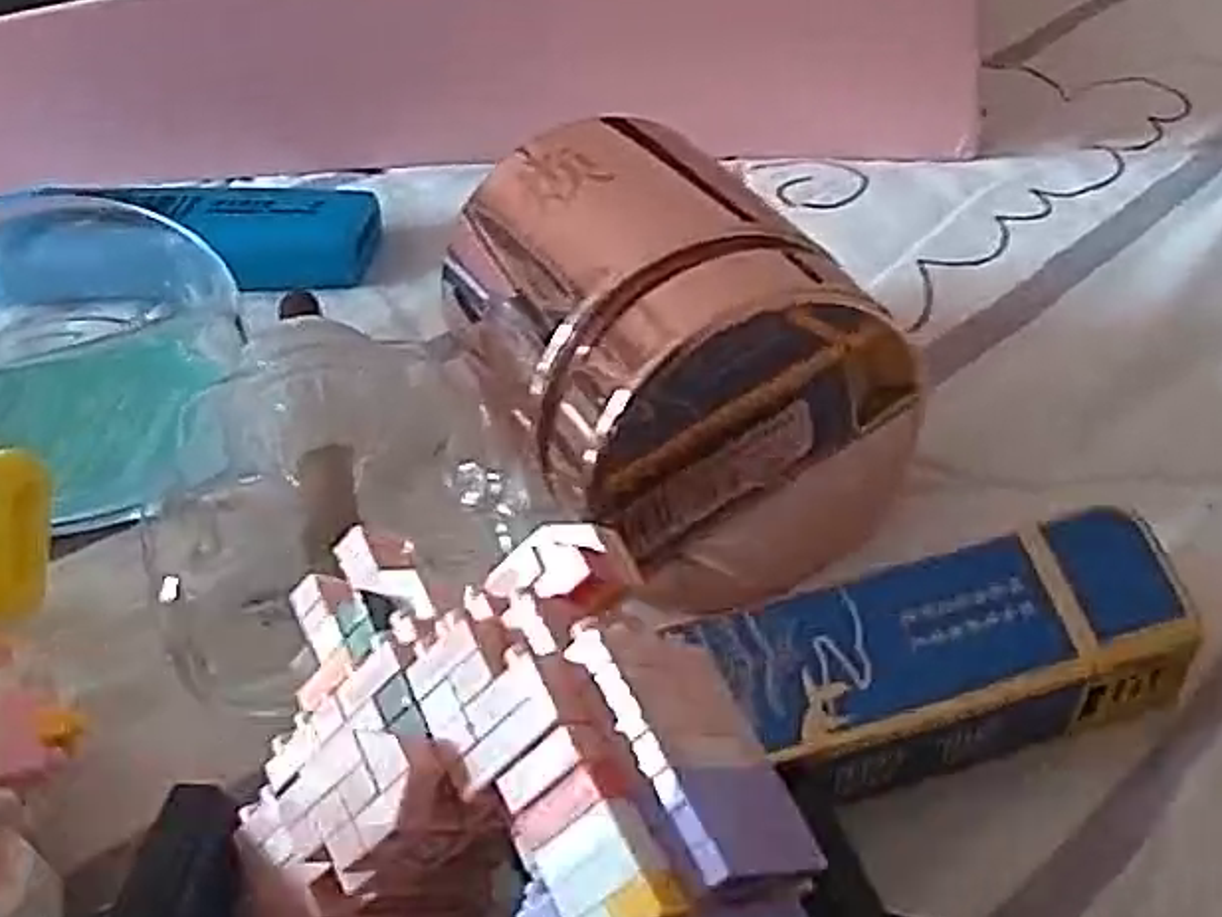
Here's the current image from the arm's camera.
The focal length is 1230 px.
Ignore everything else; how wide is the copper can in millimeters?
42 millimeters
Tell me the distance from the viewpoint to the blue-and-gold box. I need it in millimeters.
118 millimeters
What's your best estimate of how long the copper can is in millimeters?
67 millimeters
